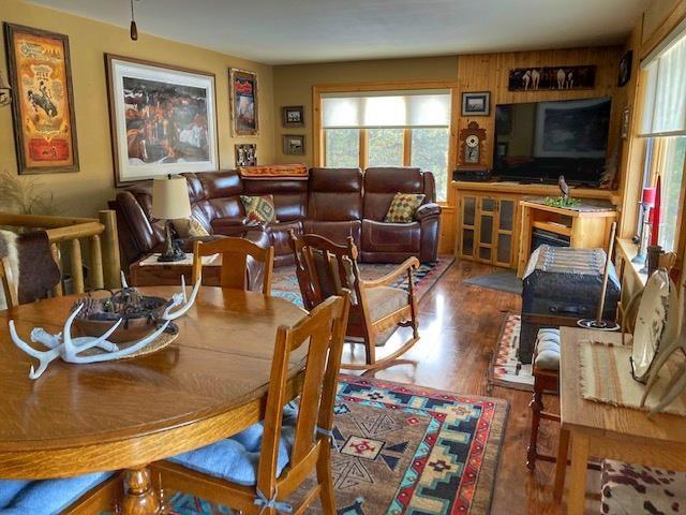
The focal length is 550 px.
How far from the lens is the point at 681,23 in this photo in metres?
2.95

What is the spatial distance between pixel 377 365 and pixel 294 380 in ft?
6.01

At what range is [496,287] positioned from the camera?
5.30 m

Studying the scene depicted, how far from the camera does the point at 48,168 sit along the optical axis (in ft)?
14.6

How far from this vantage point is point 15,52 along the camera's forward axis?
412cm

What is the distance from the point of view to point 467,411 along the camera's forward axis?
2791 millimetres

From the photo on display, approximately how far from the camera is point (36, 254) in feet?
9.23

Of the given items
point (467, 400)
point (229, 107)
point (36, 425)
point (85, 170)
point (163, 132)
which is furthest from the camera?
point (229, 107)

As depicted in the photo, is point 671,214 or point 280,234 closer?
point 671,214

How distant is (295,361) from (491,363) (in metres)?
2.17

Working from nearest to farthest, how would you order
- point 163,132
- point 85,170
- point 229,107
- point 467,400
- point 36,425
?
1. point 36,425
2. point 467,400
3. point 85,170
4. point 163,132
5. point 229,107

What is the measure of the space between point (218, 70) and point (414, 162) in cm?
267

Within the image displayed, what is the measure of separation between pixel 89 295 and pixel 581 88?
18.7ft

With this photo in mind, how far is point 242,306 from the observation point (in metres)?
2.13

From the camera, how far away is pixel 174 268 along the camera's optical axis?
154 inches

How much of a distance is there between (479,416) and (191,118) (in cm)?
471

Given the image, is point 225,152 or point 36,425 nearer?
point 36,425

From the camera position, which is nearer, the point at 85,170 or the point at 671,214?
the point at 671,214

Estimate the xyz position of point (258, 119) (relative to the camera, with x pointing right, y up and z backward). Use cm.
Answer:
(-112, 184, -737)

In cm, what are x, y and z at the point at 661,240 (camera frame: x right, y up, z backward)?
(195, 10, -338)

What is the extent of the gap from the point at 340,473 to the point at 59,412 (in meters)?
1.30

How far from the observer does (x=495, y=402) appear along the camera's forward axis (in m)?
2.89

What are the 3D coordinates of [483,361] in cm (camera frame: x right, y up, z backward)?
(89, -65, -348)
